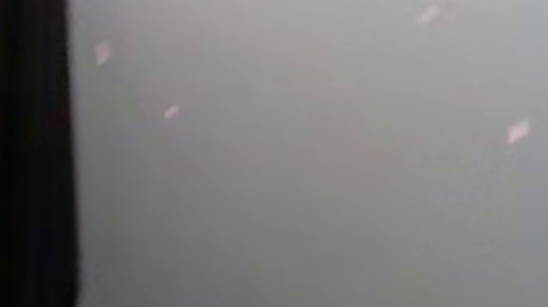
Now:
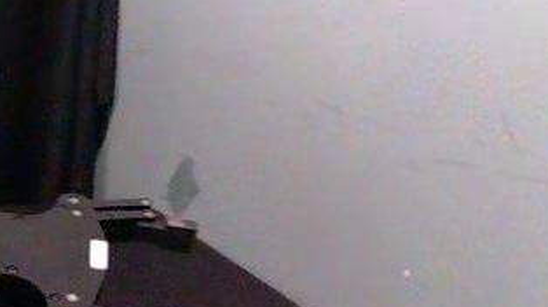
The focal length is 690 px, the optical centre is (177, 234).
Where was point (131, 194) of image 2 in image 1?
out of view
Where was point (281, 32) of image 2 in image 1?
[209, 236]
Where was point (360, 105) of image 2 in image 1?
[276, 300]
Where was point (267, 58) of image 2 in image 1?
[200, 257]
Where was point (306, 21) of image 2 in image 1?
[226, 228]
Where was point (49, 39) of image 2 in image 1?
[17, 240]
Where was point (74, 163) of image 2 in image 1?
out of view
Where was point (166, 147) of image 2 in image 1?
out of view
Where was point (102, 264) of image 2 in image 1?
out of view
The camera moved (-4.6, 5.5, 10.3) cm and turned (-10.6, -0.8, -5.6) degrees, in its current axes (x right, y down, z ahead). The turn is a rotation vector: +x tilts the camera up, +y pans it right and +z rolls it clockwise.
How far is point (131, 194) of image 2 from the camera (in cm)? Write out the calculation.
Match in image 1: out of view, so can't triangulate
Depth ≈ 92.0 cm
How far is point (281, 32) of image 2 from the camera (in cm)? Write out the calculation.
Match in image 1: (209, 236)
Lens distortion: small
Without the rotation = (209, 236) rotated by (10.6, 0.8, 5.6) degrees = (225, 111)
Parallax in y = 111 - 32 = 79 px
Pixels from centre = 111 - 234 = -123 px
Depth = (focal length × move down - pixels from centre × move ahead) / parallax = (690 × 5.5 - (-123) × 10.3) / 79 = (3795 - (-1266.9)) / 79 = 5061.9 / 79 = 64.1 cm
